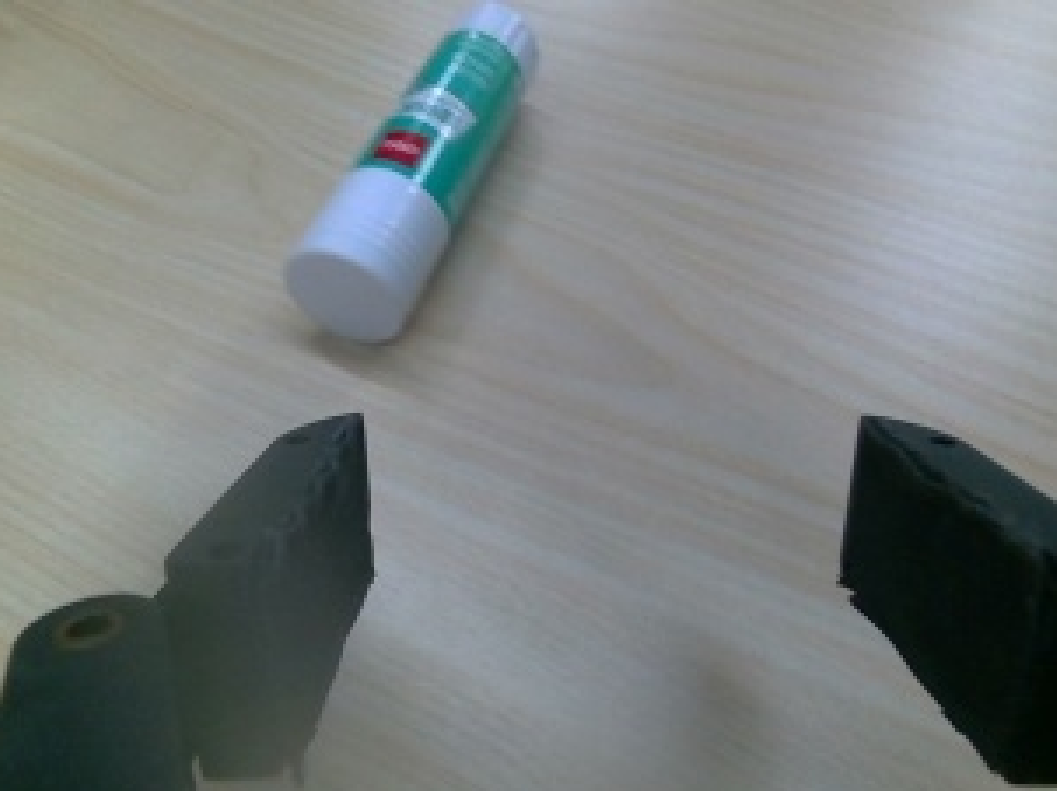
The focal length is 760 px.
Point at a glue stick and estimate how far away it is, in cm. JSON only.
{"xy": [358, 267], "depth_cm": 14.4}
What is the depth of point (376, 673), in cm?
12.6
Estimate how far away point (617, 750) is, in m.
0.122
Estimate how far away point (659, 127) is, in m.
0.211
